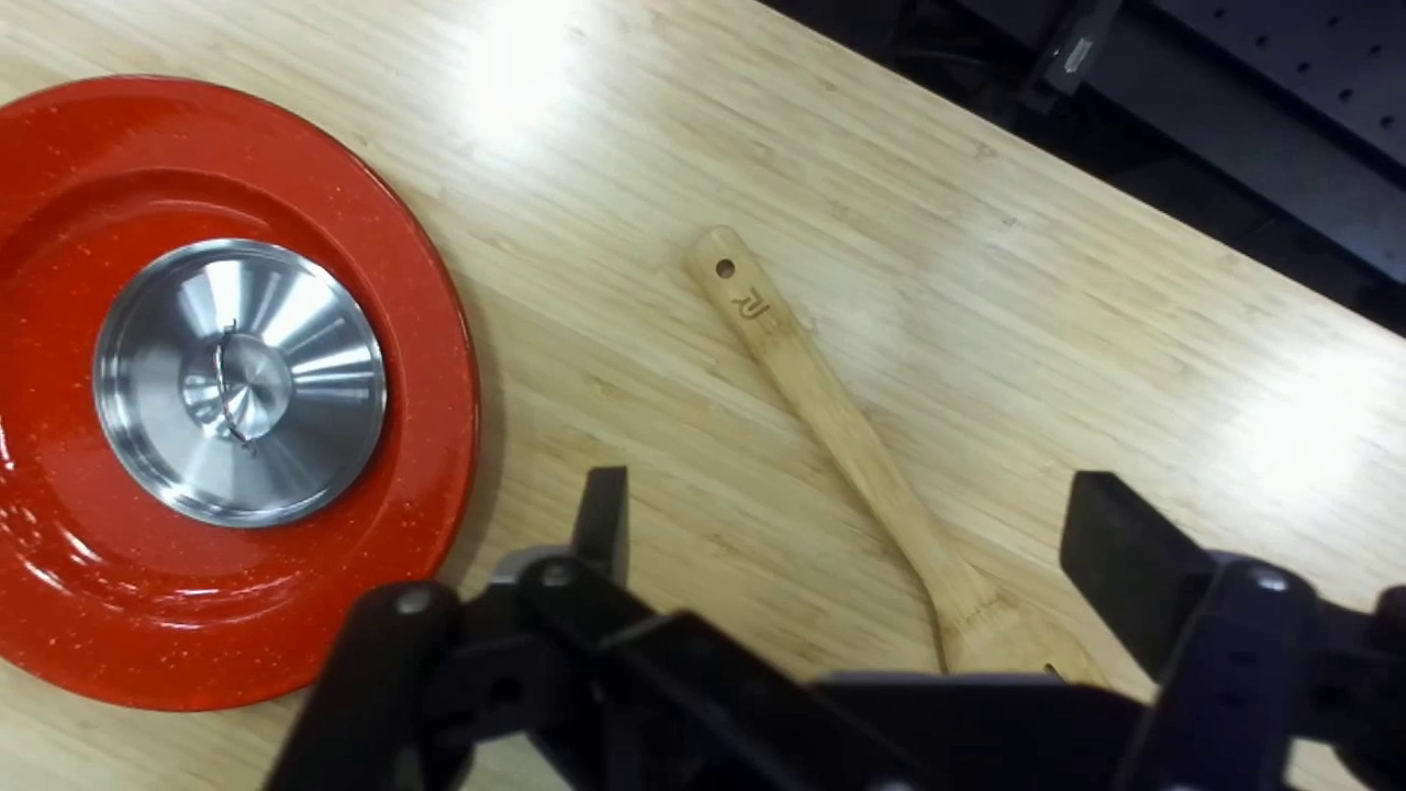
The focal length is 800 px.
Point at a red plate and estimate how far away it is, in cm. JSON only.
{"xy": [173, 613], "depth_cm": 33.9}
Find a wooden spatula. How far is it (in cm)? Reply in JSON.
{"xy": [997, 635], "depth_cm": 34.6}
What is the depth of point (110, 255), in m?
0.34
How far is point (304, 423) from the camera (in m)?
0.34
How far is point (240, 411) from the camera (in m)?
0.33
